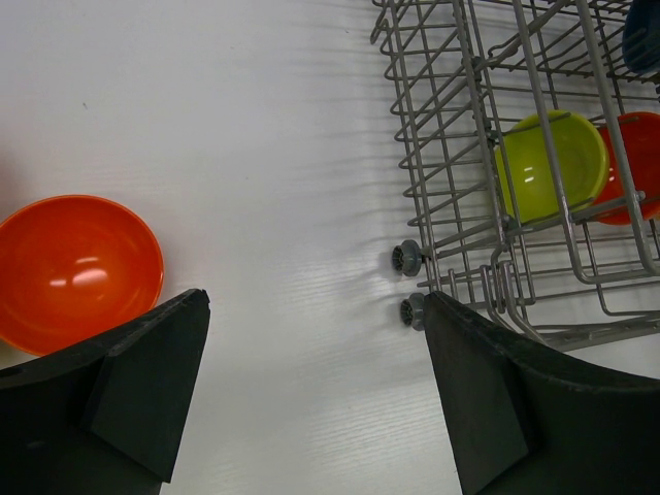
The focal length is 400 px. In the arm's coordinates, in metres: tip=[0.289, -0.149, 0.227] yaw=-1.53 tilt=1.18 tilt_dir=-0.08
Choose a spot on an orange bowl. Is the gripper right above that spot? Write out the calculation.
Orange bowl: pixel (80, 260)
Spot straight below the gripper: (254, 338)
Gap right in the picture ≈ -0.137 m
Gap up in the picture ≈ 0.055 m
Picture right, in the arm's axes = (cos(yaw), sin(yaw)) = (cos(-1.53), sin(-1.53)) = (0.041, -0.999)
Picture up, in the arm's axes = (-sin(yaw), cos(yaw)) = (0.999, 0.041)
Move = gap right * picture right + gap up * picture up = -0.137 * (0.041, -0.999) + 0.055 * (0.999, 0.041) = (0.049, 0.139) m
Goal = tip + move = (0.289, -0.149) + (0.049, 0.139) = (0.338, -0.010) m
Length of the move = sqrt(0.049^2 + 0.139^2) = 0.147 m
Lined up (within 0.02 m)? 0.147 >= 0.02, so no
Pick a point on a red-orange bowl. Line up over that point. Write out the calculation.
Red-orange bowl: pixel (640, 126)
Spot straight below the gripper: (254, 338)
Gap right in the picture ≈ 0.343 m
Gap up in the picture ≈ 0.195 m
Picture right, in the arm's axes = (cos(yaw), sin(yaw)) = (cos(-1.53), sin(-1.53)) = (0.041, -0.999)
Picture up, in the arm's axes = (-sin(yaw), cos(yaw)) = (0.999, 0.041)
Move = gap right * picture right + gap up * picture up = 0.343 * (0.041, -0.999) + 0.195 * (0.999, 0.041) = (0.209, -0.335) m
Goal = tip + move = (0.289, -0.149) + (0.209, -0.335) = (0.498, -0.484) m
Length of the move = sqrt(0.209^2 + (-0.335)^2) = 0.395 m
Lined up before the move (within 0.02 m)? 0.395 >= 0.02, so no
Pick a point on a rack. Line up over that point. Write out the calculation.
Rack: pixel (475, 66)
Spot straight below the gripper: (254, 338)
Gap right in the picture ≈ 0.133 m
Gap up in the picture ≈ 0.185 m
Picture right, in the arm's axes = (cos(yaw), sin(yaw)) = (cos(-1.53), sin(-1.53)) = (0.041, -0.999)
Picture up, in the arm's axes = (-sin(yaw), cos(yaw)) = (0.999, 0.041)
Move = gap right * picture right + gap up * picture up = 0.133 * (0.041, -0.999) + 0.185 * (0.999, 0.041) = (0.190, -0.125) m
Goal = tip + move = (0.289, -0.149) + (0.190, -0.125) = (0.479, -0.274) m
Length of the move = sqrt(0.190^2 + (-0.125)^2) = 0.227 m
Lined up before the move (within 0.02 m)? 0.227 >= 0.02, so no
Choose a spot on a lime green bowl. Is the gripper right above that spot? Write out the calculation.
Lime green bowl: pixel (581, 149)
Spot straight below the gripper: (254, 338)
Gap right in the picture ≈ 0.276 m
Gap up in the picture ≈ 0.166 m
Picture right, in the arm's axes = (cos(yaw), sin(yaw)) = (cos(-1.53), sin(-1.53)) = (0.041, -0.999)
Picture up, in the arm's axes = (-sin(yaw), cos(yaw)) = (0.999, 0.041)
Move = gap right * picture right + gap up * picture up = 0.276 * (0.041, -0.999) + 0.166 * (0.999, 0.041) = (0.177, -0.269) m
Goal = tip + move = (0.289, -0.149) + (0.177, -0.269) = (0.466, -0.418) m
Length of the move = sqrt(0.177^2 + (-0.269)^2) = 0.322 m
Lined up (within 0.02 m)? 0.322 >= 0.02, so no
